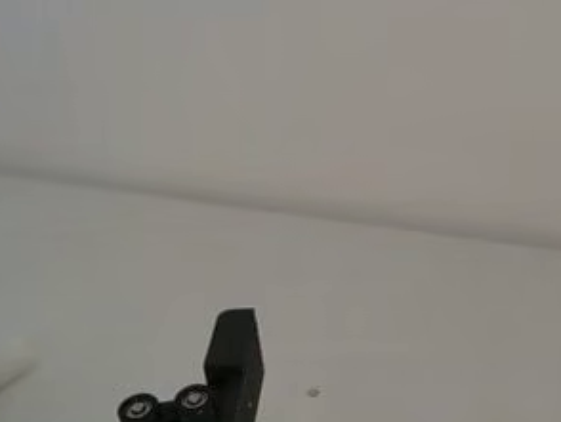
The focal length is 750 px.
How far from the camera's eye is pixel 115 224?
0.48 meters

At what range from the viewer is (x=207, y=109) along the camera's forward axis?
0.47 metres

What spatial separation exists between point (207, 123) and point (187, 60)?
4.1cm

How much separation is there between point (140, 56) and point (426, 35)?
176 mm

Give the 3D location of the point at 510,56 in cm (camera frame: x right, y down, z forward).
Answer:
(11.8, -8.0, 37.6)

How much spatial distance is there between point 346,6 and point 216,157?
0.444 feet

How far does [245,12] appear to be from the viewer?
42.2 centimetres

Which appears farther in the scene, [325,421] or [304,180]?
[304,180]

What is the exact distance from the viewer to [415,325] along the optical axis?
0.36m

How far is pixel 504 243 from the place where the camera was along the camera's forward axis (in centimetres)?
42.8

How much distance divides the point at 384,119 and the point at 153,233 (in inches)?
6.11

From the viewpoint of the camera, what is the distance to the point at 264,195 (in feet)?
1.59

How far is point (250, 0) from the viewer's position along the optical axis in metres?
0.42

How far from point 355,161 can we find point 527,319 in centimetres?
14.2

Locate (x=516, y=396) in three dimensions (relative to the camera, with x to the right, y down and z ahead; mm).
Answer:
(102, 81, 314)

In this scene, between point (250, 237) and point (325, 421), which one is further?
point (250, 237)

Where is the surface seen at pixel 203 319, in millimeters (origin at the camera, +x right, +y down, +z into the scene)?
(-38, 55, 385)

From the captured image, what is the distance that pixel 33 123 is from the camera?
52.7 cm

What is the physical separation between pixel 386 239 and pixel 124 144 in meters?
0.18

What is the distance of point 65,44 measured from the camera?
0.48 metres

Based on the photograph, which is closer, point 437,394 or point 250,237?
point 437,394
